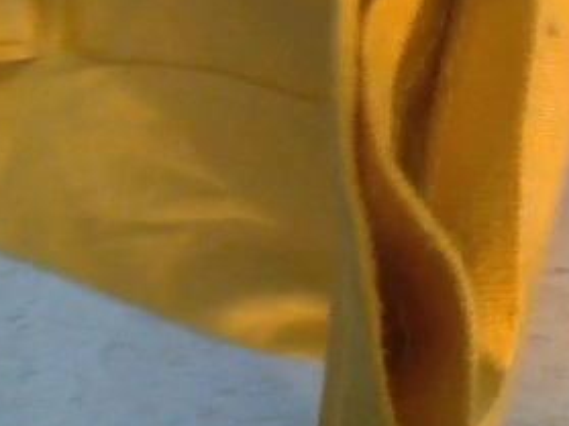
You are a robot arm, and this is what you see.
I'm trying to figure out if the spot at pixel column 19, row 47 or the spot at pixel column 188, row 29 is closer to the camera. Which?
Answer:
The spot at pixel column 188, row 29.
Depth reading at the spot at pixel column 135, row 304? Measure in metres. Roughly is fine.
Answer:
Around 0.33 metres.
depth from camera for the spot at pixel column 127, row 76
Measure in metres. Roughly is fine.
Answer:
Around 0.32 metres.
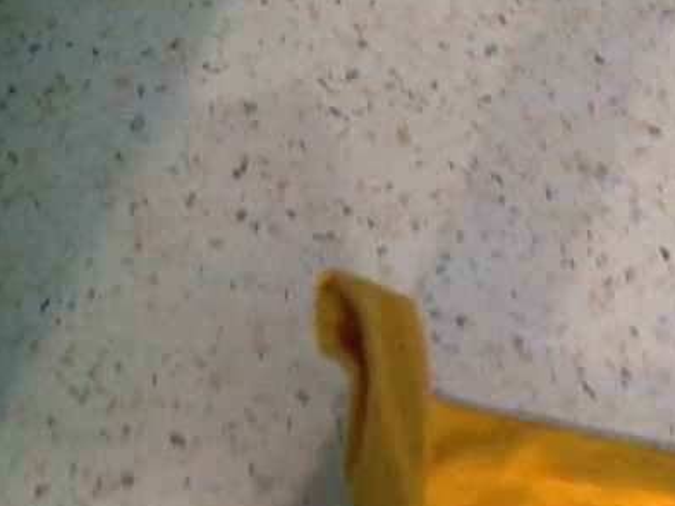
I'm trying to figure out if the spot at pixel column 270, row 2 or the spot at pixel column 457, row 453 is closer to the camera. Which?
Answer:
The spot at pixel column 457, row 453.
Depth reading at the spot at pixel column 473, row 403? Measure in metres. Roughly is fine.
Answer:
Around 0.15 metres.
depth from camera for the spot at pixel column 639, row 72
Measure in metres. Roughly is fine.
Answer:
Around 0.17 metres.
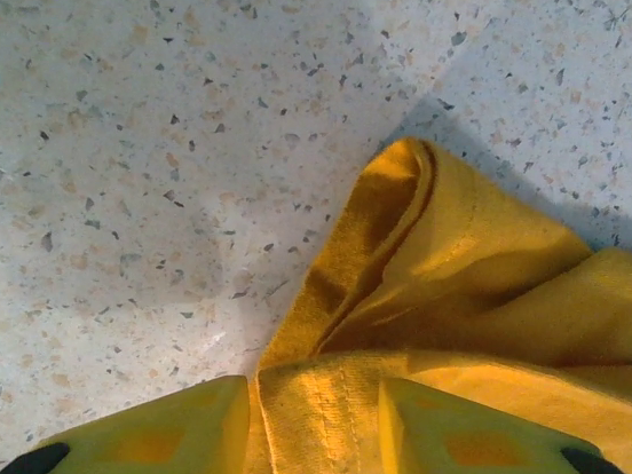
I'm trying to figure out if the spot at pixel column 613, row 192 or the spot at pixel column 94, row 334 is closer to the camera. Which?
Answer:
The spot at pixel column 94, row 334.
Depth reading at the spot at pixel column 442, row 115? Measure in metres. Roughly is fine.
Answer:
Around 0.12 metres.
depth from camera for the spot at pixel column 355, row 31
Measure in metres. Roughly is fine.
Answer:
Around 0.11 metres.
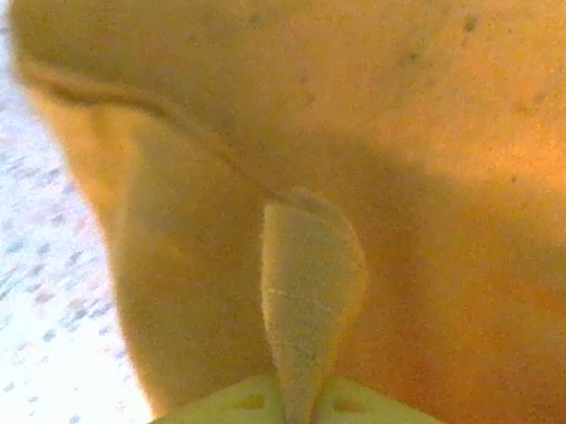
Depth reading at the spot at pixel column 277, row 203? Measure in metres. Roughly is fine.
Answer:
Around 0.15 metres.
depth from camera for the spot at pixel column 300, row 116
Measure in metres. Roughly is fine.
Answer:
Around 0.14 metres.
